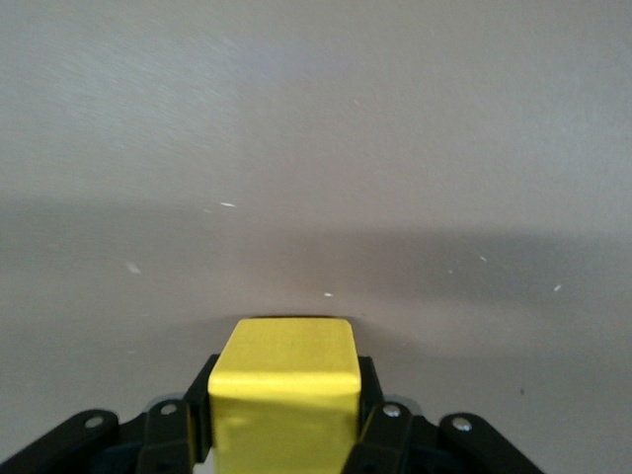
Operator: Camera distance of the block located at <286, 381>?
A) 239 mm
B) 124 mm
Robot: B
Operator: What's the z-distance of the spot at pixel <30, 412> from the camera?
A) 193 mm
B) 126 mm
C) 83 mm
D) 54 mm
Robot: A
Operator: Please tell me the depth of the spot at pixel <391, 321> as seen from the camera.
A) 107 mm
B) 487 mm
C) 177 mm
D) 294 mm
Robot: C
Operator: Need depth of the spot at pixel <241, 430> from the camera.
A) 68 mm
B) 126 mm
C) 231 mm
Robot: B
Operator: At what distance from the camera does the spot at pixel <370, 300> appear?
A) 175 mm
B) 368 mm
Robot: A
